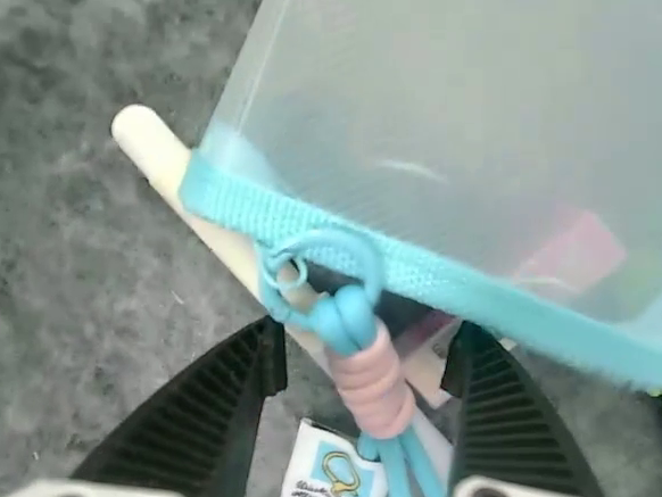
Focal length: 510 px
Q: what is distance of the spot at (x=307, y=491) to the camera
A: about 6.1 inches
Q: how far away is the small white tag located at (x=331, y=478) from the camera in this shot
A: about 6.0 inches
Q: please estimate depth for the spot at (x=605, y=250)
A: about 5.5 inches
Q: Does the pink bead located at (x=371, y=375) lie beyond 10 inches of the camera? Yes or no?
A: no
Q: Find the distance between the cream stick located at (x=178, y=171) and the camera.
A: about 4.9 inches
